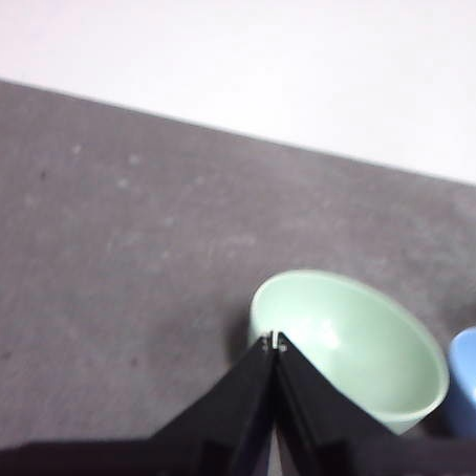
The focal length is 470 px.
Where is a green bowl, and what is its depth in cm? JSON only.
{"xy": [371, 348], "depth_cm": 36.9}
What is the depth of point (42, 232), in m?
0.40
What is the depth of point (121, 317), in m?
0.34
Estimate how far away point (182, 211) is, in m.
0.51
